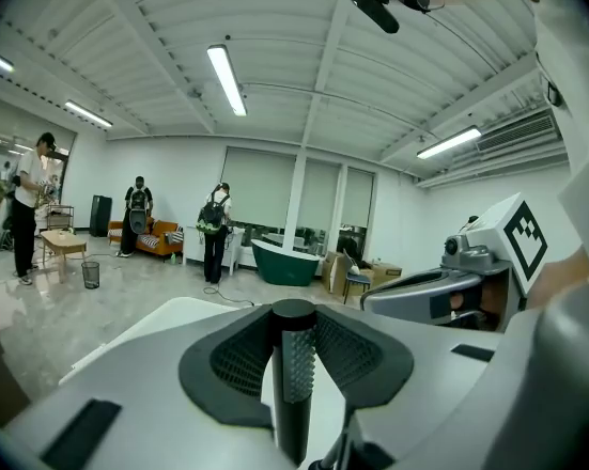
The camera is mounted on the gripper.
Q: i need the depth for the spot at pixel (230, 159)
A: 3.096 metres.
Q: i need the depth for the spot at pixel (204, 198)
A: 3.026 metres.
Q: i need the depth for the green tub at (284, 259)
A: 2.503 metres.
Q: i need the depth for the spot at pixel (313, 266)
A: 2.732 metres.
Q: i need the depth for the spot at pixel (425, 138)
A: 1.957 metres.
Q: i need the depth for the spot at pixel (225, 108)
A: 2.165 metres.
